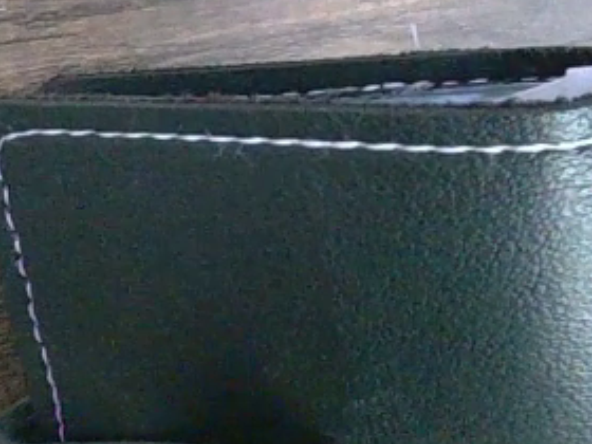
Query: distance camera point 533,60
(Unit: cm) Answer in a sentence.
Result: The depth of point 533,60 is 8.4 cm.
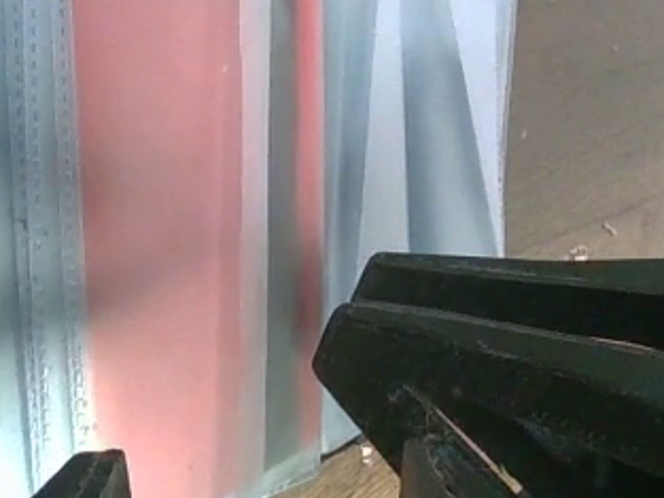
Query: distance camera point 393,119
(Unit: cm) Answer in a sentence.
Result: The depth of point 393,119 is 17.0 cm.
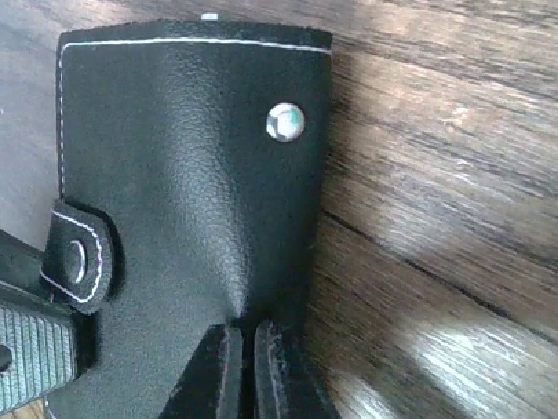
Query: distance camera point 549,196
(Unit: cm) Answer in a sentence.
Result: The depth of point 549,196 is 8.0 cm.
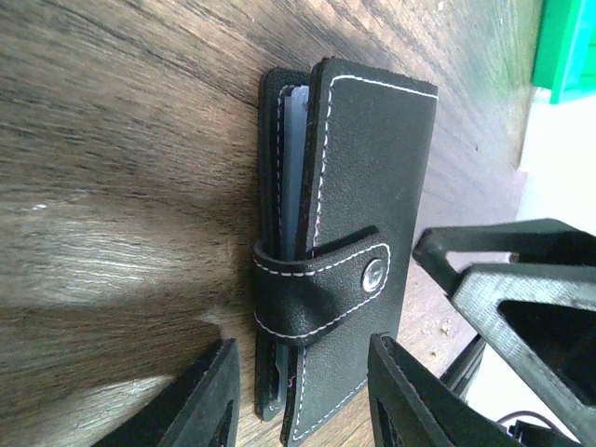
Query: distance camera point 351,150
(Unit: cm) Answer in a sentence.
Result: The depth of point 351,150 is 8.6 cm.
